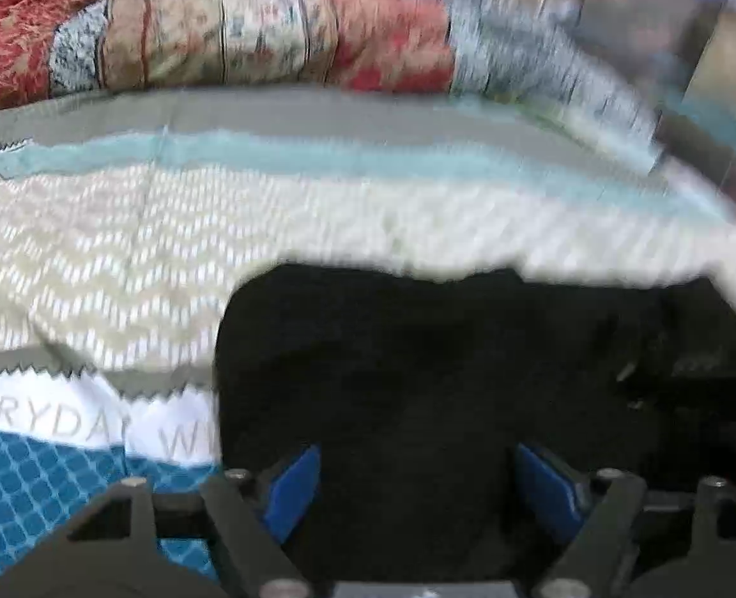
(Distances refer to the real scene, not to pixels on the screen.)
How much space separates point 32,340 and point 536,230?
424 millimetres

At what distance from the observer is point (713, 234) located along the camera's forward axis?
578 mm

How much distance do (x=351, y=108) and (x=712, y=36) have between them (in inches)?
34.99

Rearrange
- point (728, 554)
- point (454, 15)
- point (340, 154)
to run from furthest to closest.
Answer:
point (454, 15)
point (340, 154)
point (728, 554)

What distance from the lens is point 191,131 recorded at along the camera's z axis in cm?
50.1

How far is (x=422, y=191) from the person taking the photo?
18.77 inches

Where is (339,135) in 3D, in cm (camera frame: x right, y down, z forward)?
(-3.9, -20.5, 57.2)

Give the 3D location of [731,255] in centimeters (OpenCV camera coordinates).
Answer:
(51.1, -7.4, 53.0)

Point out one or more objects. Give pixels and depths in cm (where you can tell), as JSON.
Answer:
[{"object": "black pants", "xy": [445, 386]}, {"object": "patterned bedspread", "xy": [62, 259], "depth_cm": 28.0}]

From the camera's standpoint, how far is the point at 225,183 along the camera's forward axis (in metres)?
0.42

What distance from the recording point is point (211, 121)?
53.5cm

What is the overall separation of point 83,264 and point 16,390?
10.9 cm

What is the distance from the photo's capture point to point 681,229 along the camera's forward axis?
56.5cm

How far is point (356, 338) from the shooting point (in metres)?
0.21

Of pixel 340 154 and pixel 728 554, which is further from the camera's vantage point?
pixel 340 154

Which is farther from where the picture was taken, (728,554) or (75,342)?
(75,342)

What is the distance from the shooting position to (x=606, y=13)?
115.9 cm

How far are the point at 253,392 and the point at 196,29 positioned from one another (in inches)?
24.04
